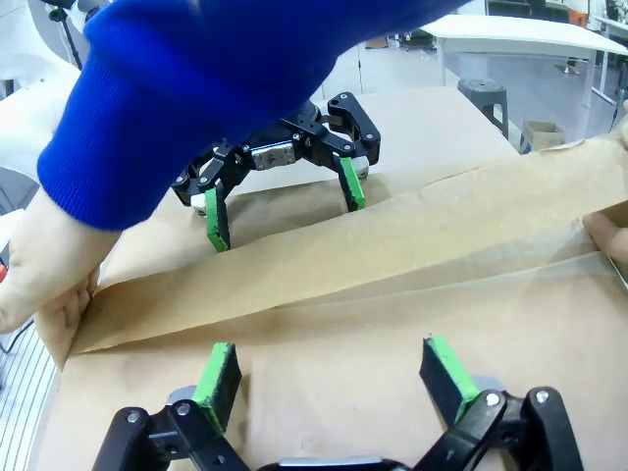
Operator: From where the camera stands, is pixel (28, 88) or pixel (493, 410) closer?
Robot: Pixel (493, 410).
Operator: How far is pixel (154, 428) from me, looking through this camera? Round it.
Robot: Approx. 4 inches.
Operator: Which one's further back, pixel (186, 440) or pixel (369, 70)?
Robot: Pixel (369, 70).
Operator: Camera distance of pixel (520, 127)? Round it.
Robot: Approx. 84 inches.
Operator: camera to pixel (441, 127) distance pls
Round it.
Robot: Approx. 21 inches.
